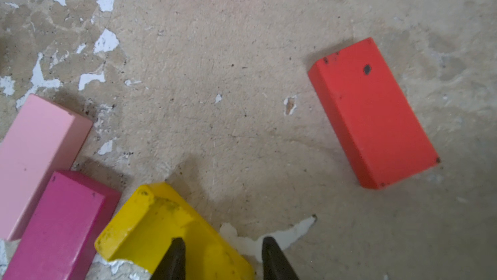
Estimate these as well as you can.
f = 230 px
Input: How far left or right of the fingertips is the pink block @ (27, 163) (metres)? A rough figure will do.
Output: 0.09 m left
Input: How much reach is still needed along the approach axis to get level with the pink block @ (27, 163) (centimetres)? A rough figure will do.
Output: about 3 cm
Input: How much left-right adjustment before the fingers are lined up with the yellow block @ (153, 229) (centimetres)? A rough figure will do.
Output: 3 cm left
